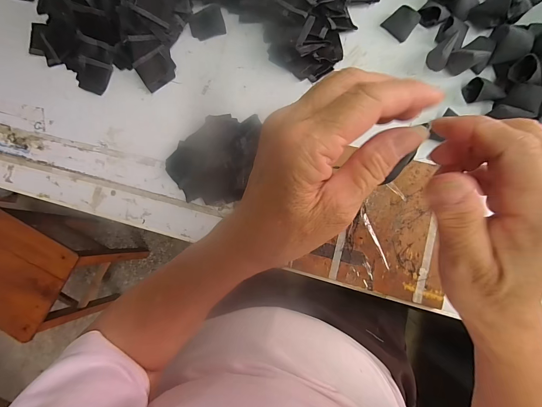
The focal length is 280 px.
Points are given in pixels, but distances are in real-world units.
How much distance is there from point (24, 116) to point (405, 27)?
0.592 metres

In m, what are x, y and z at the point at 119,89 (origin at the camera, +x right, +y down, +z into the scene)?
(-0.234, -0.176, 0.411)

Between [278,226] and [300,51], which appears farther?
[300,51]

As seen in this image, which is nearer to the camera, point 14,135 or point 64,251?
point 14,135

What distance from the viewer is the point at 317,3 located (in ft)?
1.239

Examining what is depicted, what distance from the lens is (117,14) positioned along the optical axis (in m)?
0.379

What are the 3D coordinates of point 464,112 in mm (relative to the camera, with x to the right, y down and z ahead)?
(270, -129, 400)

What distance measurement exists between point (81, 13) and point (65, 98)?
125 mm

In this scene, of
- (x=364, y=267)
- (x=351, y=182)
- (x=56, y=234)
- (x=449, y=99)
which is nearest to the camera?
(x=351, y=182)

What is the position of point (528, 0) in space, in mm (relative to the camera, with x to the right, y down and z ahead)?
(344, -273, 385)

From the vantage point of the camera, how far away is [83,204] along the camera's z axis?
0.389 metres

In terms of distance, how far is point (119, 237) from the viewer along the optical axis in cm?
118.9

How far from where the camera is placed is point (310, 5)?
377 millimetres

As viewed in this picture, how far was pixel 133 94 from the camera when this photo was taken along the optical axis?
408 millimetres

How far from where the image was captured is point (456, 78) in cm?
39.7

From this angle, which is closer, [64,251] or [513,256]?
[513,256]

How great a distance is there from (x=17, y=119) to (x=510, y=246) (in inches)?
23.79

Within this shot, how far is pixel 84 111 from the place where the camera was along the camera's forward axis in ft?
1.340

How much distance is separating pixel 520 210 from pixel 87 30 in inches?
21.46

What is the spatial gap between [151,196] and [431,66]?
1.450ft

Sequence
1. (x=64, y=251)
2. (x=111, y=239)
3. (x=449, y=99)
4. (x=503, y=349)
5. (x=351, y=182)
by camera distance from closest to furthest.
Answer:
(x=351, y=182), (x=503, y=349), (x=449, y=99), (x=64, y=251), (x=111, y=239)

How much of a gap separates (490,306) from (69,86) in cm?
55.7

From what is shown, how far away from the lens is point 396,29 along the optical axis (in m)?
0.406
